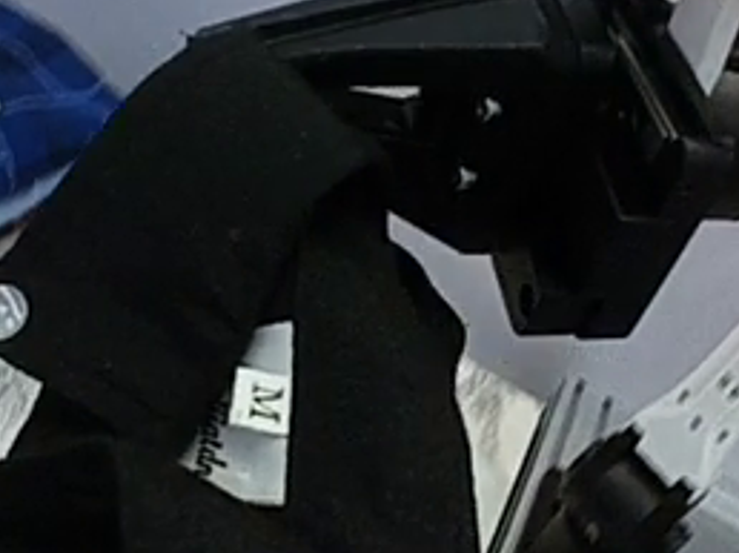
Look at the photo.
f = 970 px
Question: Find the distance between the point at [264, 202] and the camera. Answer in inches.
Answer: Close to 7.0 inches.

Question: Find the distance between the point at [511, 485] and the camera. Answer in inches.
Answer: Close to 28.3 inches.

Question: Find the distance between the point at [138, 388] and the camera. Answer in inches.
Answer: Close to 6.6 inches.

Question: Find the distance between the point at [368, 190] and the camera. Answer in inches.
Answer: Close to 7.5 inches.

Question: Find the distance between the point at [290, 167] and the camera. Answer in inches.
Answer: Close to 7.1 inches.

